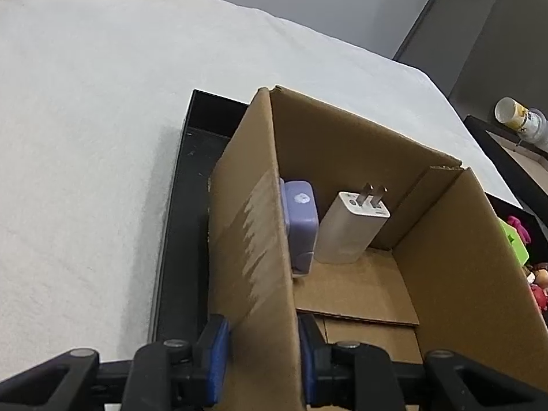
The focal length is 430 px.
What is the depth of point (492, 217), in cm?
23.8
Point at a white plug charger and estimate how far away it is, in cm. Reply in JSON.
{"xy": [351, 227], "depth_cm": 26.7}
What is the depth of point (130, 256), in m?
0.241
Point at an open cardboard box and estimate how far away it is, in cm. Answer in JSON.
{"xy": [258, 242], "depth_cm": 16.6}
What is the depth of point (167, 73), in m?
0.409
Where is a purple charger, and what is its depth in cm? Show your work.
Position in the image: (299, 224)
Opposite edges: (296, 180), (308, 272)
Size in the image = sqrt((308 - 296)^2 + (272 - 180)^2) = 93 px
True size: about 5.4 cm
Distance from the camera = focal length * true size / size in the image = 430 * 5.4 / 93 = 25.0 cm
